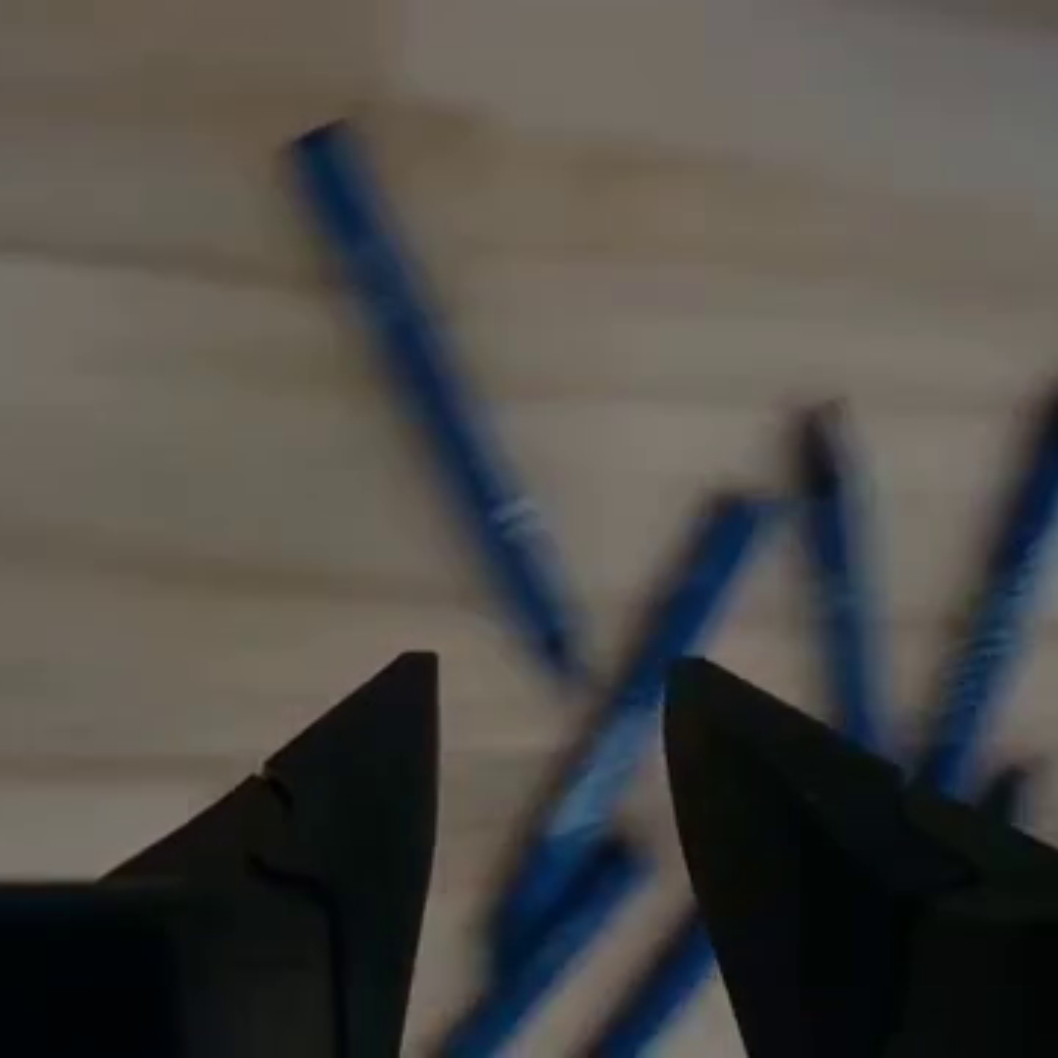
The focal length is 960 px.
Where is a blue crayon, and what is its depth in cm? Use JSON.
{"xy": [592, 783], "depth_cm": 15.4}
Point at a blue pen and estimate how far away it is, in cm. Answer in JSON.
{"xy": [342, 195], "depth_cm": 12.0}
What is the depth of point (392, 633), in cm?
14.0
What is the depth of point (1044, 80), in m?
0.14
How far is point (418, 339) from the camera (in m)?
0.13
